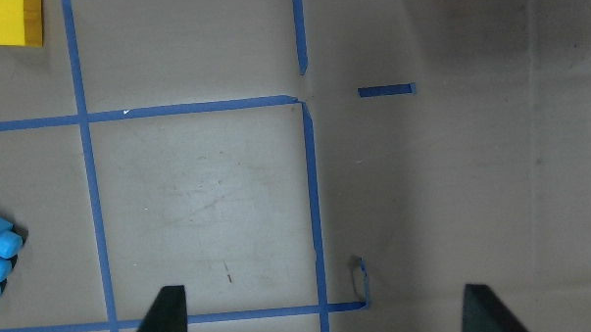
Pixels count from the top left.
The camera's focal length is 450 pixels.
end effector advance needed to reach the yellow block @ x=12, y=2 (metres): 0.300
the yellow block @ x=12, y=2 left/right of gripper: left
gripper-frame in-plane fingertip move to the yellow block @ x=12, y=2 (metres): left by 0.290 / up by 0.149
